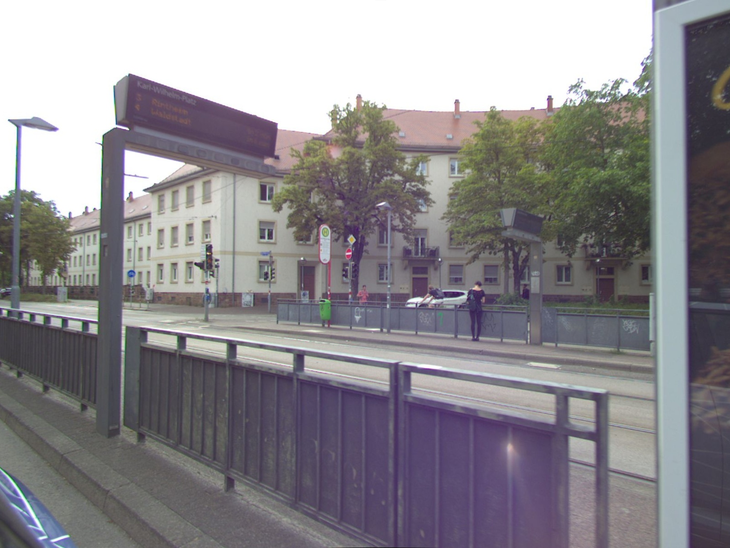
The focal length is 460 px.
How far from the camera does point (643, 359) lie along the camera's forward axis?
8.21 meters

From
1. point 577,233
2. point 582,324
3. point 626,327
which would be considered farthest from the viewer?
point 577,233

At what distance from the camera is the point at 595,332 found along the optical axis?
10.3m

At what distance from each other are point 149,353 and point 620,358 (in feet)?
33.1

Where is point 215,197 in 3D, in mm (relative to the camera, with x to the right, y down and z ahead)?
(-11173, -5586, 34511)

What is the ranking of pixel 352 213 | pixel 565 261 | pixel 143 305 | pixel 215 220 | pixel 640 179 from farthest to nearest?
pixel 143 305, pixel 565 261, pixel 215 220, pixel 352 213, pixel 640 179

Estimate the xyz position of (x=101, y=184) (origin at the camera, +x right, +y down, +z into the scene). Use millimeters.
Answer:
(-2340, -774, 4150)

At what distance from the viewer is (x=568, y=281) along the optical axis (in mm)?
37434

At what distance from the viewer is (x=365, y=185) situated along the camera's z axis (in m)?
33.0

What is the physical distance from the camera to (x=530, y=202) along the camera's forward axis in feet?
72.2

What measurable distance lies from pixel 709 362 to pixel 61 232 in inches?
2372

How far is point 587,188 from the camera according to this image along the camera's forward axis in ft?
66.6

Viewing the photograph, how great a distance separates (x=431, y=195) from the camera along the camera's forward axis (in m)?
39.0

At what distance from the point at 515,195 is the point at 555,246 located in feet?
58.8

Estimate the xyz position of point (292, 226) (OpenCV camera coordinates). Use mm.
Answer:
(-4934, -3185, 31430)

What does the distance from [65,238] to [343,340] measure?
52.3 metres

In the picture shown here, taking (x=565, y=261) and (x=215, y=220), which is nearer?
(x=215, y=220)

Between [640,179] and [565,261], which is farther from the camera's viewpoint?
[565,261]

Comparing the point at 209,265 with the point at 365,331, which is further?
the point at 209,265

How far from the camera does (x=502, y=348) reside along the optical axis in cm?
986

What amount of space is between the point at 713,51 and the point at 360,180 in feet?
99.3

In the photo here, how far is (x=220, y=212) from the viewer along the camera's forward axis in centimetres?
3430

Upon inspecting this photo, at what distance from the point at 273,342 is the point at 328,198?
62.3ft
